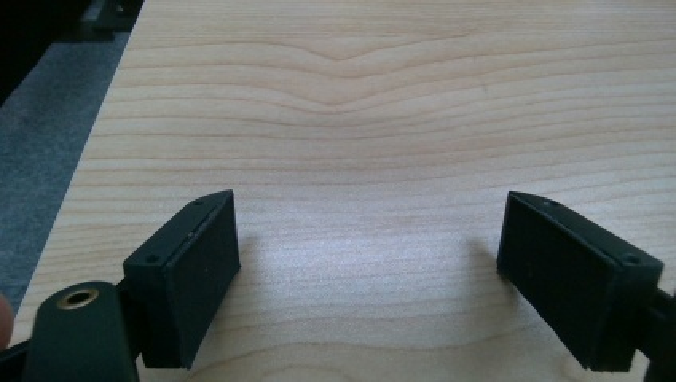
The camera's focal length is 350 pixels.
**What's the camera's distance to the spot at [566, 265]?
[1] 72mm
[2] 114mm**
1

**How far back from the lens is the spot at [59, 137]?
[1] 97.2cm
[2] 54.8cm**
1

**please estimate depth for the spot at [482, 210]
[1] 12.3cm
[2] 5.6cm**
1

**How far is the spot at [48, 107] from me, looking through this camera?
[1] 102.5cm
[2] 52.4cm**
1

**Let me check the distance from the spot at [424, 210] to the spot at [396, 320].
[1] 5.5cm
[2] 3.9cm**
2

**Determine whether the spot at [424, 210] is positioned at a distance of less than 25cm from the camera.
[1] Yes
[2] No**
1

